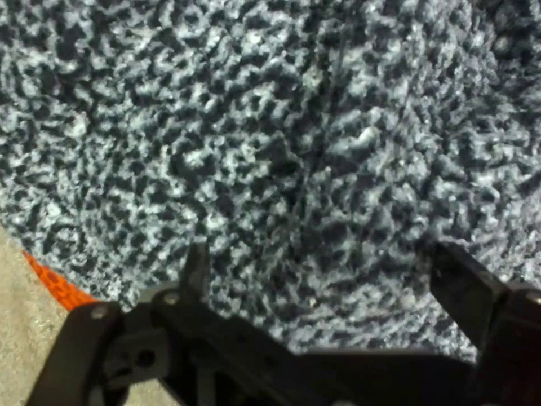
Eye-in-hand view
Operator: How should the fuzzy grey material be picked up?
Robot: Pinch a fold of it between the fingers and lift gently.
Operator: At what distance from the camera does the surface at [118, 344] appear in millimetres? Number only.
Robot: 103
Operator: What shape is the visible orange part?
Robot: It looks like a narrow, tapering strip with a pointed end.
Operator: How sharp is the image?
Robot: Somewhat soft and grainy.
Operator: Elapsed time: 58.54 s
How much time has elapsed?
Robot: The elapsed time is 58.54 s.
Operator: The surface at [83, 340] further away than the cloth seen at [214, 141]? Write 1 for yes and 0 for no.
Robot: 0
